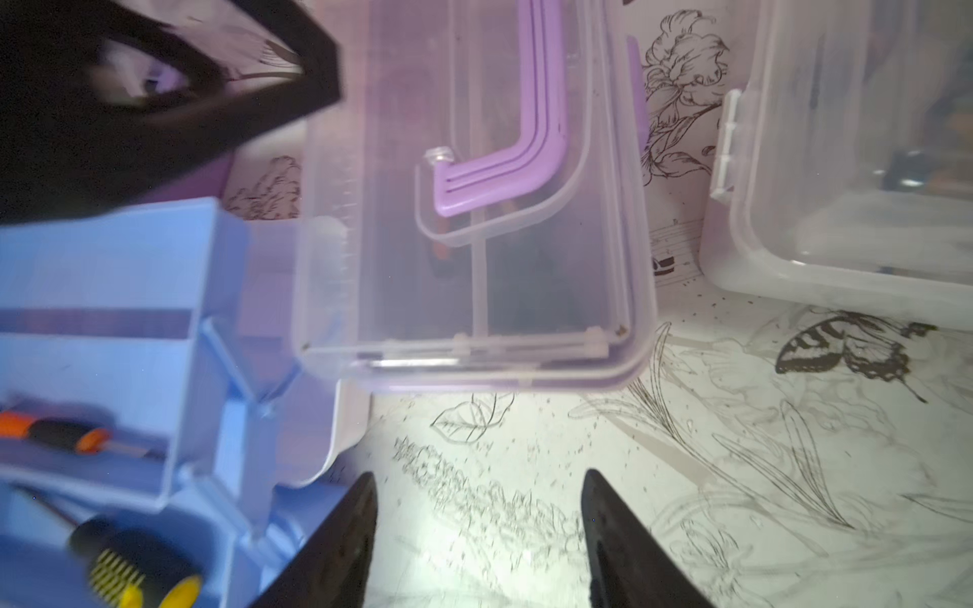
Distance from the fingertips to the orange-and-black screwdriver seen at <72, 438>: 21.6 cm.
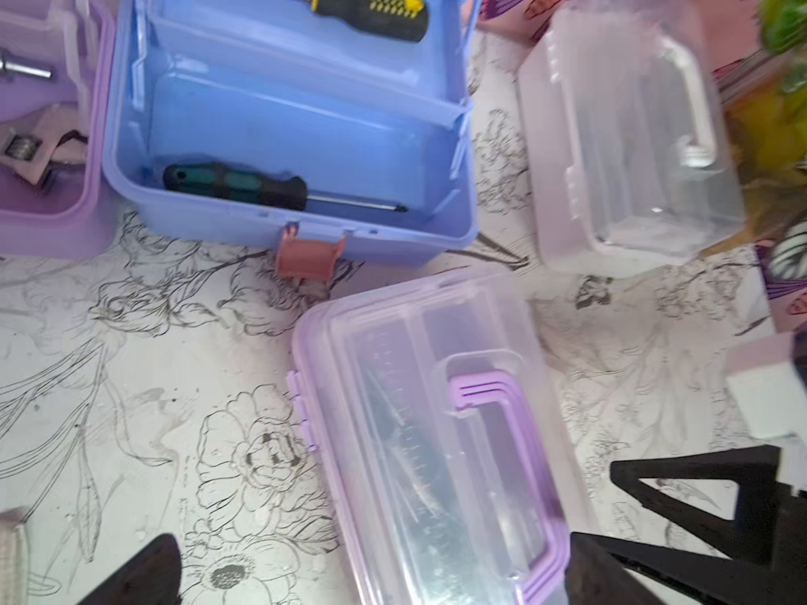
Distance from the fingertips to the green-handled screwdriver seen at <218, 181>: 28.4 cm.
